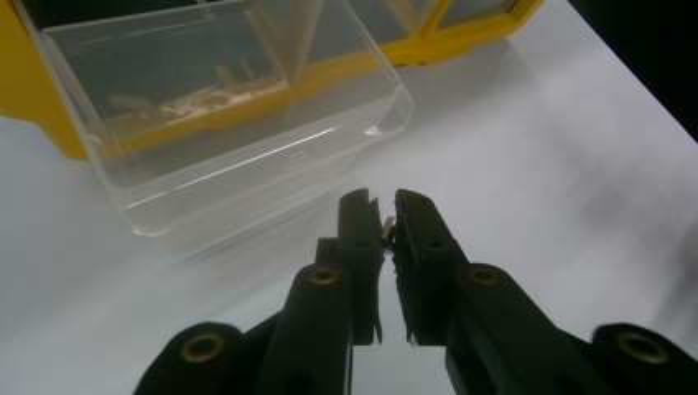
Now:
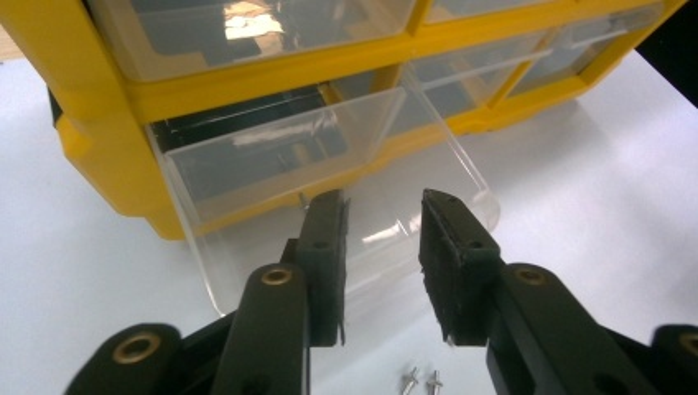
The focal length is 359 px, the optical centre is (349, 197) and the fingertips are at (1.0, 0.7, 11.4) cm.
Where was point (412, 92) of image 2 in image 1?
[334, 2]
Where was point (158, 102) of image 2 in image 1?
out of view
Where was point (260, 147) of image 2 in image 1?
[168, 46]
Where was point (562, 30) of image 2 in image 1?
out of view
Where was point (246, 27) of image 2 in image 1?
out of view
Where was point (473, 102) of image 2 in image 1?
[405, 31]
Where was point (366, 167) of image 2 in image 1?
[295, 90]
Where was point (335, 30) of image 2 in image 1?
out of view
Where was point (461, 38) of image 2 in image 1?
out of view
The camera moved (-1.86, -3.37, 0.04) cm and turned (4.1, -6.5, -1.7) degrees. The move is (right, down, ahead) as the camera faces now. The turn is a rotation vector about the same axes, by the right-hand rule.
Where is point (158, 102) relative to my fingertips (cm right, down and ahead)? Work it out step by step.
In image 1: out of view, so can't triangulate
Estimated depth ~ 12.5 cm
Right of the camera = (x - centre x) * depth / focal length = (158 - 349) * 12.5 / 359 = -6.7 cm
Down from the camera = (y - centre y) * depth / focal length = (102 - 197) * 12.5 / 359 = -3.3 cm
Offset = (right, down, depth) - fingertips = (-6.7, -3.3, 12.5) - (1.0, 0.7, 11.4) = (-7.7, -4.0, 1.1) cm
Between the fingers? no
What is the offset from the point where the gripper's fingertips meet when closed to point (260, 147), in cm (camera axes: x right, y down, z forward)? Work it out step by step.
In image 1: (168, 46)
Lens distortion: small
Without the rotation = (168, 46) rotated by (-4.1, 6.5, 1.7) degrees = (224, 77)
Shift in y = 77 - 147 = -70 px
Pixels from centre = 77 - 197 = -120 px
Depth = (focal length * move down - pixels from centre * move ahead) / shift = (359 * (-3.37) - (-120) * 0.04) / (-70) = (-1209.83 - (-4.8)) / (-70) = -1205.03 / (-70) = 17.2 cm
Right of the camera = (x - centre x) * depth / focal length = (260 - 349) * 17.2 / 359 = -4.3 cm
Down from the camera = (y - centre y) * depth / focal length = (147 - 197) * 17.2 / 359 = -2.4 cm
Offset = (right, down, depth) - fingertips = (-4.3, -2.4, 17.2) - (1.0, 0.7, 11.4) = (-5.3, -3.1, 5.8) cm
Between the fingers? no
